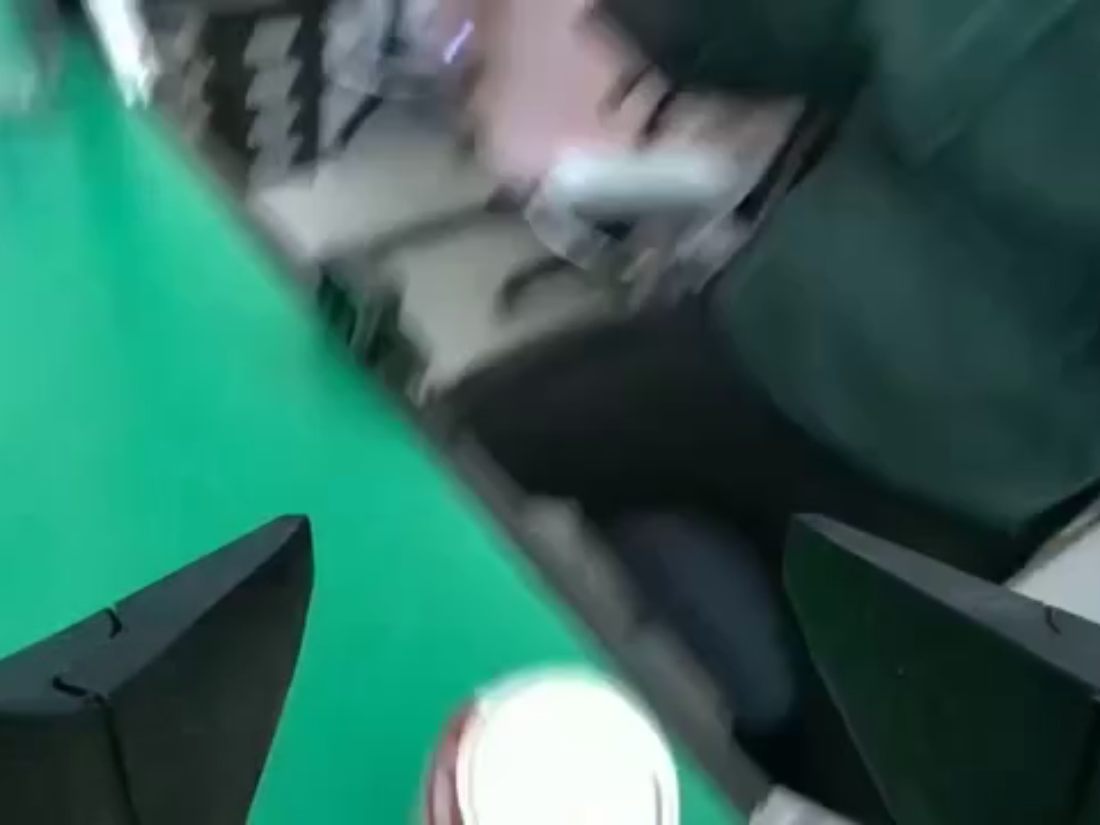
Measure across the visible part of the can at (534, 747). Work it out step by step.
Real size: about 5.8 cm
Endpoints: (438, 747), (665, 747)
Apparent size = 665 - 438 = 227 px
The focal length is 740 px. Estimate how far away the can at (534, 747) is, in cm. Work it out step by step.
Depth = focal length * real size / apparent size = 740 * 5.8 / 227 = 18.9 cm
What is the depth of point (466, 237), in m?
1.82
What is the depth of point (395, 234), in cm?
176.7
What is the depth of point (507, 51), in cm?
206.2
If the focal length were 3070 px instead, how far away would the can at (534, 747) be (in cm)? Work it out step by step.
Depth = focal length * real size / apparent size = 3070 * 5.8 / 227 = 78.4 cm
